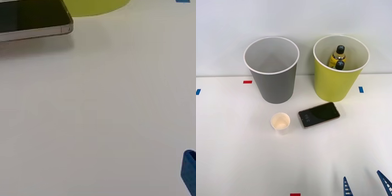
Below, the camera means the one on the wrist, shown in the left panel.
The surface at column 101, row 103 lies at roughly 32 centimetres from the camera.
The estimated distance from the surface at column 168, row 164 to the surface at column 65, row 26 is 17 centimetres.
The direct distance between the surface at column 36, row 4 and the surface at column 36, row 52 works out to 6 centimetres.
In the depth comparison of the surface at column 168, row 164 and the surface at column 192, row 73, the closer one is the surface at column 168, row 164.
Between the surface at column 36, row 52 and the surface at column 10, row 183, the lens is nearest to the surface at column 10, row 183.
